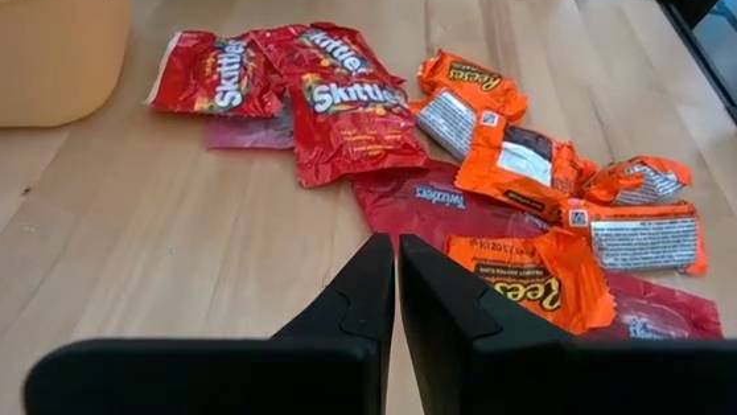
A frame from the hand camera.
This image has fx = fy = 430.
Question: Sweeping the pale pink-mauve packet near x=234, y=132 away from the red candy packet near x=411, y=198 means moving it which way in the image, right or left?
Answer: Left

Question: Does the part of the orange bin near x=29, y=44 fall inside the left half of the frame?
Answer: Yes

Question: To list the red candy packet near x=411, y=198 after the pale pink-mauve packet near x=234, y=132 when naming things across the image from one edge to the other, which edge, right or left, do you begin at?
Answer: Left

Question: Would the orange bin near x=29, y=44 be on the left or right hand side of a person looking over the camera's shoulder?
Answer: Left

